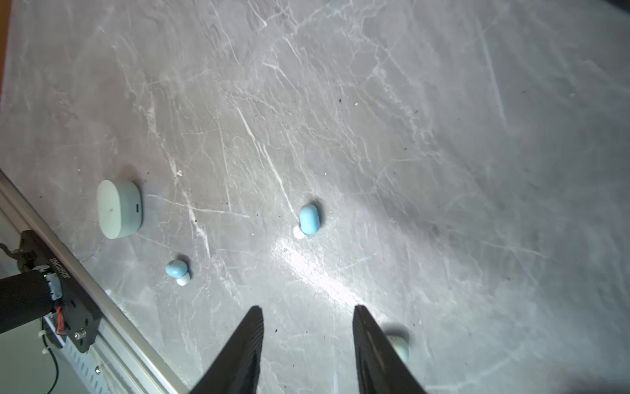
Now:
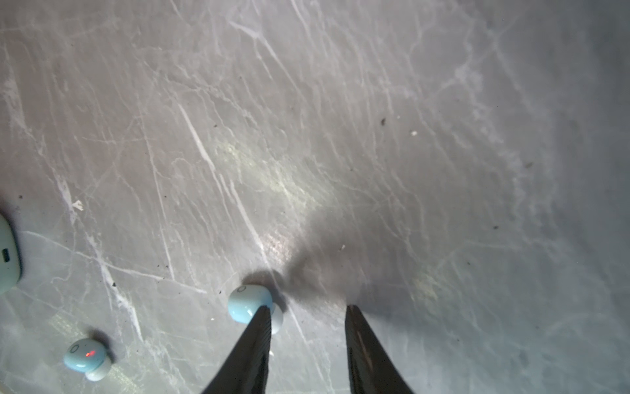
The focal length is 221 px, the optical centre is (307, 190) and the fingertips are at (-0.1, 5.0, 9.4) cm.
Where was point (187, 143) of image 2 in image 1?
[241, 128]
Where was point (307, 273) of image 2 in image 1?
[307, 194]
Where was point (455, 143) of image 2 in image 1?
[377, 106]
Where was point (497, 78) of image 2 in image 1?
[392, 70]
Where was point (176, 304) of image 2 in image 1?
[231, 228]
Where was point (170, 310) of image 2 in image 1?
[227, 233]
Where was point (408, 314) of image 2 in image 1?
[365, 211]
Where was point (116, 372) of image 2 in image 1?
[193, 284]
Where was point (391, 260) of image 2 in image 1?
[352, 178]
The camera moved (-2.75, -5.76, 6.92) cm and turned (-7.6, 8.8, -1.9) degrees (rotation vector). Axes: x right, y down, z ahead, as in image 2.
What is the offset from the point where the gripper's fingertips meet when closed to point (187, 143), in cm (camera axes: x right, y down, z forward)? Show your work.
In image 1: (241, 128)
Lens distortion: small, but non-square pixels can throw off triangulation
Estimated depth ≈ 10.6 cm
Right of the camera ≈ -5.8 cm
Down from the camera ≈ -2.1 cm
From the fingertips = (right, down, depth) - fingertips = (-5.8, -2.1, 10.6) - (-0.1, 5.0, 9.4) = (-5.7, -7.1, 1.2) cm
Is that point where the fingertips would close? no
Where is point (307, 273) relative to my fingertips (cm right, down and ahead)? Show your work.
In image 1: (307, 194)
Lens distortion: small
Without the rotation = (307, 194) rotated by (7.6, -8.8, 1.9) degrees = (273, 164)
Disparity in y = 164 - 273 = -109 px
Pixels from centre = 164 - 190 = -26 px
Depth = (focal length × move down - pixels from centre × move ahead) / disparity = (221 × (-5.76) - (-26) × 6.92) / (-109) = (-1272.96 - (-179.92)) / (-109) = -1093.04 / (-109) = 10.0 cm
Right of the camera ≈ 0.0 cm
Down from the camera ≈ 3.5 cm
From the fingertips = (right, down, depth) - fingertips = (0.0, 3.5, 10.0) - (-0.1, 5.0, 9.4) = (0.1, -1.5, 0.6) cm
Is that point where the fingertips would close? maybe
